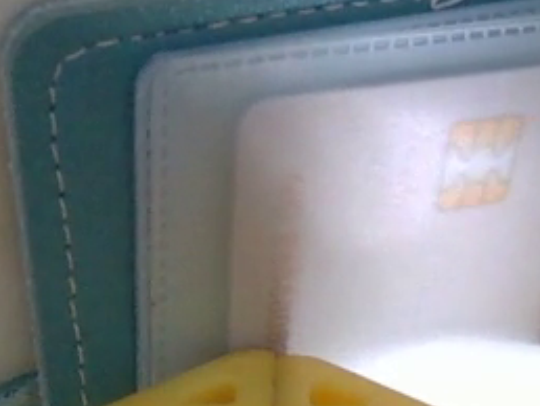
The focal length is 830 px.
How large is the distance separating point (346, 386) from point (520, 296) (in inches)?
1.15

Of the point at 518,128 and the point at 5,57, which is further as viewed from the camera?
the point at 518,128

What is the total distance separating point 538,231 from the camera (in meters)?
0.097

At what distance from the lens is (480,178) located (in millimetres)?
89

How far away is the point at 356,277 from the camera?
3.63 inches

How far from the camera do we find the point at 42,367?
0.085m

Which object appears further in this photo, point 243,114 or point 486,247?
point 486,247

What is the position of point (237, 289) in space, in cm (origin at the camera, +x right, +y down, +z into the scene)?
(-0.3, 0.9, 8.7)

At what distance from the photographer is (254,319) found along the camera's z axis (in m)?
0.090

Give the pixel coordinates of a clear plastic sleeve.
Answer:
[181,216]

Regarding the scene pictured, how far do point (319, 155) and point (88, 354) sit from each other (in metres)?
0.031

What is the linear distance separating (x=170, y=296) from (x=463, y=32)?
39 millimetres

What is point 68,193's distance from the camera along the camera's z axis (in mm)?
74

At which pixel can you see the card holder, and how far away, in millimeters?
[55,193], 73 millimeters

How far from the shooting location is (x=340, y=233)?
0.087 metres

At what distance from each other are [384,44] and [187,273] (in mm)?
30

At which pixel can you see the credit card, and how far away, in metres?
(428, 201), 0.089 metres

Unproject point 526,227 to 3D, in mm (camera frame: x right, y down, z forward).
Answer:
(29, 3, 96)

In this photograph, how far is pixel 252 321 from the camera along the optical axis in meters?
0.090
